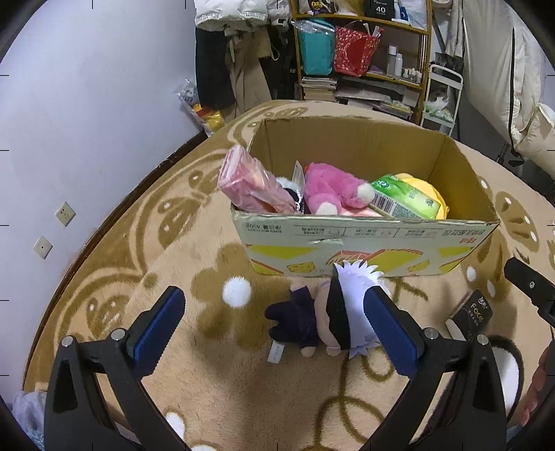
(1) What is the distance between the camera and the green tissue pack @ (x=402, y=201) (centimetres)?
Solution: Looks like 17.3 centimetres.
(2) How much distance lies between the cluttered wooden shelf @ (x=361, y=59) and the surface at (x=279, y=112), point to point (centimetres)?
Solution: It comes to 64.9 centimetres.
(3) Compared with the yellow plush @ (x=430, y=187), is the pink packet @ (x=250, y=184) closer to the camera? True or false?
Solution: true
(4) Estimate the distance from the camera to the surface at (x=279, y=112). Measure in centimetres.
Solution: Roughly 51.7 centimetres.
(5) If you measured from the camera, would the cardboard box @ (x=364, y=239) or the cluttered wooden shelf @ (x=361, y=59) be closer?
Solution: It's the cardboard box.
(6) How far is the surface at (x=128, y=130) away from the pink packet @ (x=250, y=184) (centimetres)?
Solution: I get 108.4 centimetres.
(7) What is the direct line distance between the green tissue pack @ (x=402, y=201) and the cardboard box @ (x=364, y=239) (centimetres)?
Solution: Around 6.5 centimetres, point to point.
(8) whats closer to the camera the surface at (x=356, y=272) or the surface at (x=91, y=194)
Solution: The surface at (x=356, y=272), by the look of it.
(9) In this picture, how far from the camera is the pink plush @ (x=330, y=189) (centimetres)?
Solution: That's 19.5 centimetres.
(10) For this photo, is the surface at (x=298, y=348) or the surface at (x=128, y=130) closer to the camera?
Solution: The surface at (x=298, y=348) is nearer.
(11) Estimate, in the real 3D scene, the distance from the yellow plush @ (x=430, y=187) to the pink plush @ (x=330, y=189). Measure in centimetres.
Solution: They're about 14.6 centimetres apart.
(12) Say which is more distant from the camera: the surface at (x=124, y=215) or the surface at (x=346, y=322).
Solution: The surface at (x=124, y=215), I'd say.
